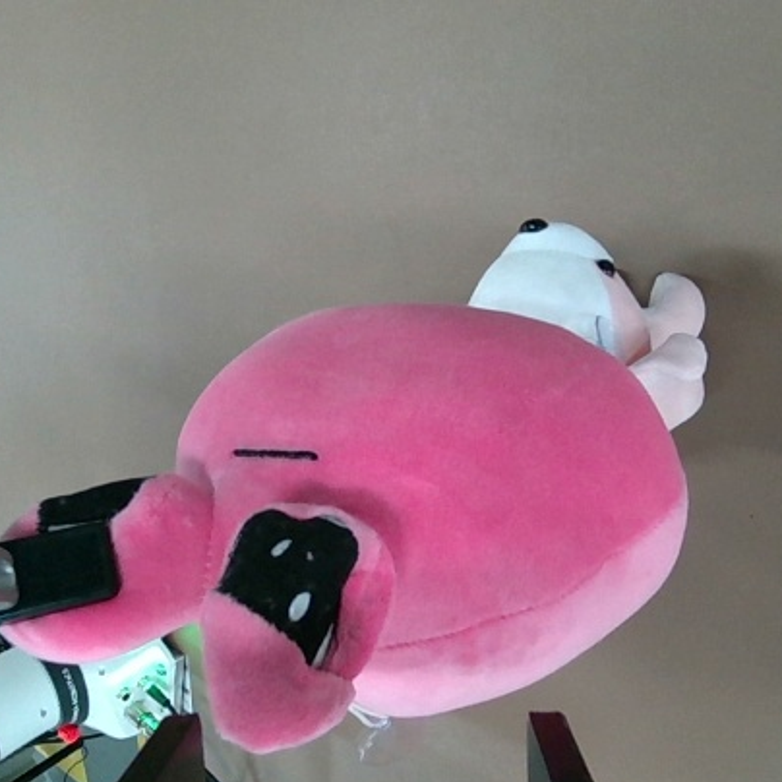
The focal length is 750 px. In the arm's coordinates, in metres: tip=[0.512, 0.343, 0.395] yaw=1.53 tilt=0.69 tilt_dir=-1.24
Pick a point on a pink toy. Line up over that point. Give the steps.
Pink toy: pixel (419, 502)
Spot straight below the gripper: (496, 628)
Error right in the image: about -0.023 m
Error up in the image: about 0.033 m
Image right, in the arm's axes = (cos(yaw), sin(yaw)) = (cos(1.53), sin(1.53)) = (0.041, 0.999)
Image up, in the arm's axes = (-sin(yaw), cos(yaw)) = (-0.999, 0.041)
Move = error right * image right + error up * image up = -0.023 * (0.041, 0.999) + 0.033 * (-0.999, 0.041) = (-0.034, -0.022) m
Target = tip + move = (0.512, 0.343) + (-0.034, -0.022) = (0.478, 0.321) m
Distance to move = sqrt((-0.034)^2 + (-0.022)^2) = 0.040 m
Already lined up (within 0.02 m)? 0.040 >= 0.02, so no
